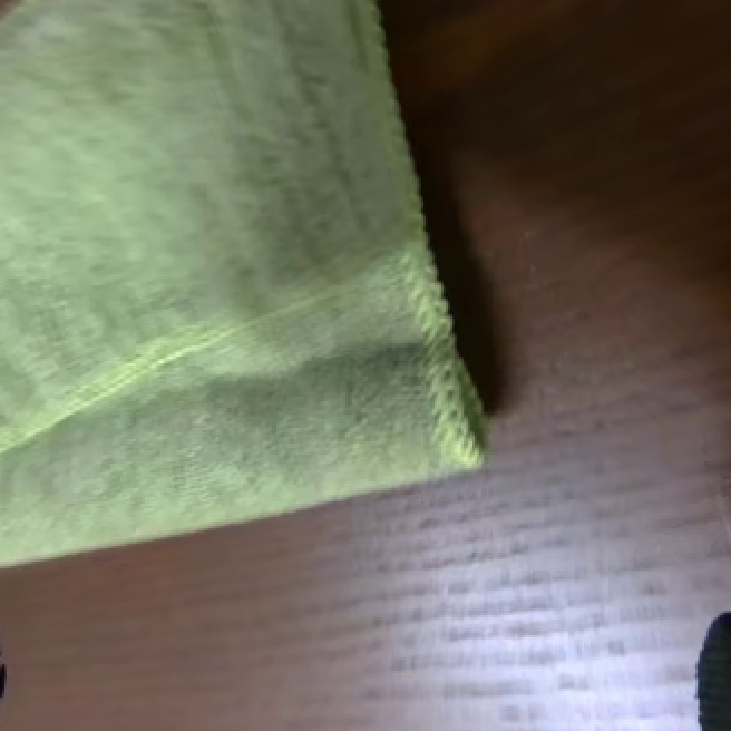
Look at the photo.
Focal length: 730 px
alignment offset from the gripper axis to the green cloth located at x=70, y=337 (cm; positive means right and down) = -5.8, -2.0
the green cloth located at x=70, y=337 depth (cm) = 15.1
